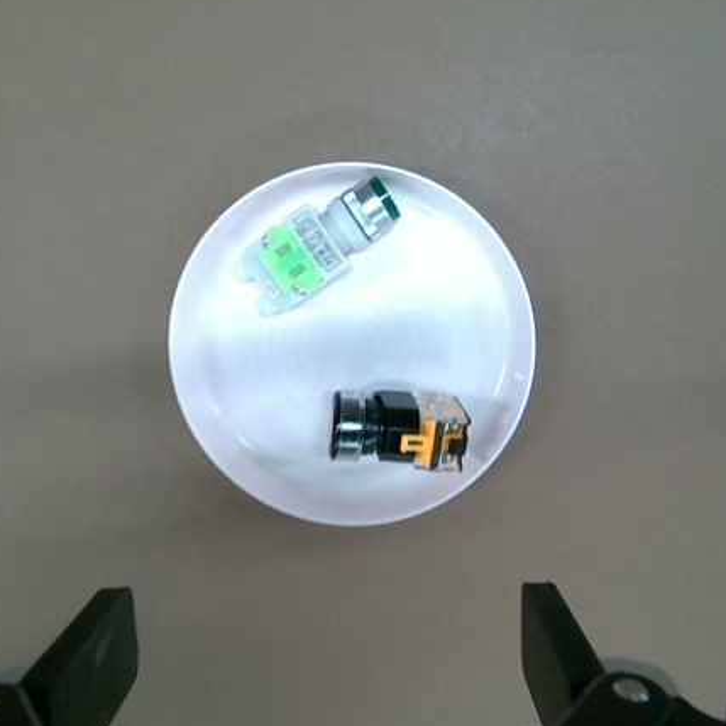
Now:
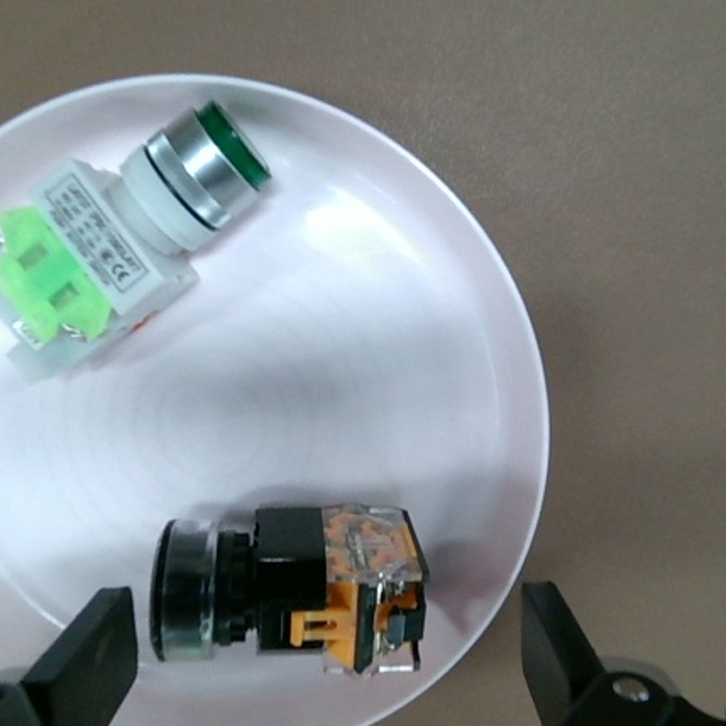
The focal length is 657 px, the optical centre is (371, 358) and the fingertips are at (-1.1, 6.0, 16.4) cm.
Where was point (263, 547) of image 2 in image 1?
[387, 404]
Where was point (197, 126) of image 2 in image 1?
[369, 187]
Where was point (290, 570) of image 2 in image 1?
[402, 415]
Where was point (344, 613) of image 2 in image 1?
[427, 437]
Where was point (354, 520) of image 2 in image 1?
[429, 398]
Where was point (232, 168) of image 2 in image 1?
[384, 210]
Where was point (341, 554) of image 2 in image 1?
[426, 410]
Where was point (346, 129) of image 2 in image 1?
[437, 193]
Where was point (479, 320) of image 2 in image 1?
[502, 298]
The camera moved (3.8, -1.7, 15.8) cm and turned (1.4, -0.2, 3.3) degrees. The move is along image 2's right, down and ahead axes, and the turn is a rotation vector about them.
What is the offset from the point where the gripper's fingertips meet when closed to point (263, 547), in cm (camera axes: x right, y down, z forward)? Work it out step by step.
Same point in image 1: (387, 404)
Lens distortion: small
Corrected for the turn = (387, 404) rotated by (-1.4, 0.2, -3.3) degrees = (392, 419)
Shift in x = 392 − 263 = 129 px
Pixels from centre = 392 − 371 = 21 px
Depth = (focal length × move right − pixels from centre × move ahead) ÷ shift = (657 × 3.8 − 21 × 15.8) ÷ 129 = (2496.6 − 331.8) ÷ 129 = 2164.8 ÷ 129 = 16.8 cm
Right of the camera = (x − centre x) × depth ÷ focal length = (263 − 371) × 16.8 ÷ 657 = -2.8 cm
Down from the camera = (y − centre y) × depth ÷ focal length = (547 − 358) × 16.8 ÷ 657 = 4.8 cm
From the fingertips = (right, down, depth) − fingertips = (-2.8, 4.8, 16.8) − (-1.1, 6.0, 16.4) = (-1.7, -1.2, 0.4) cm
Is that point where the fingertips would close? maybe
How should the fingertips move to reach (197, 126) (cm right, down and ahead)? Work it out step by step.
Same point in image 1: (369, 187)
Lens distortion: small
Corrected for the turn = (369, 187) rotated by (-1.4, 0.2, -3.3) degrees = (362, 204)
Shift in x = 362 − 197 = 165 px
Pixels from centre = 362 − 371 = -9 px
Depth = (focal length × move right − pixels from centre × move ahead) ÷ shift = (657 × 3.8 − (-9) × 15.8) ÷ 165 = (2496.6 − (-142.2)) ÷ 165 = 2638.8 ÷ 165 = 16.0 cm
Right of the camera = (x − centre x) × depth ÷ focal length = (197 − 371) × 16.0 ÷ 657 = -4.2 cm
Down from the camera = (y − centre y) × depth ÷ focal length = (126 − 358) × 16.0 ÷ 657 = -5.6 cm
From the fingertips = (right, down, depth) − fingertips = (-4.2, -5.6, 16.0) − (-1.1, 6.0, 16.4) = (-3.1, -11.6, -0.4) cm
Is that point where the fingertips would close? no
